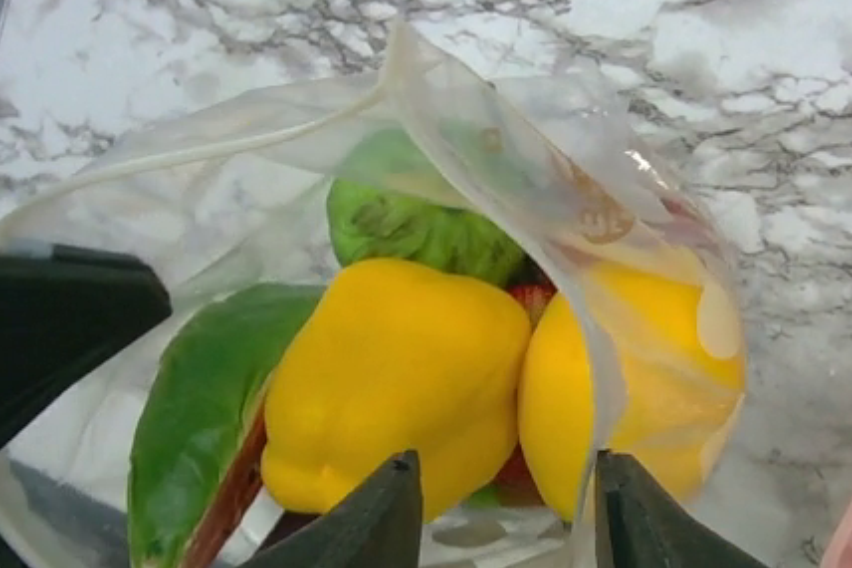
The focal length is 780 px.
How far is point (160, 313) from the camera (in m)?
0.184
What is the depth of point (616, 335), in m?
0.218
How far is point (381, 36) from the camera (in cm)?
44.6
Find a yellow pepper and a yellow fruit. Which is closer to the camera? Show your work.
Yellow pepper: pixel (407, 359), depth ≈ 20.7 cm
Yellow fruit: pixel (685, 393), depth ≈ 23.3 cm
Comparison: 20.7 < 23.3
Closer: yellow pepper
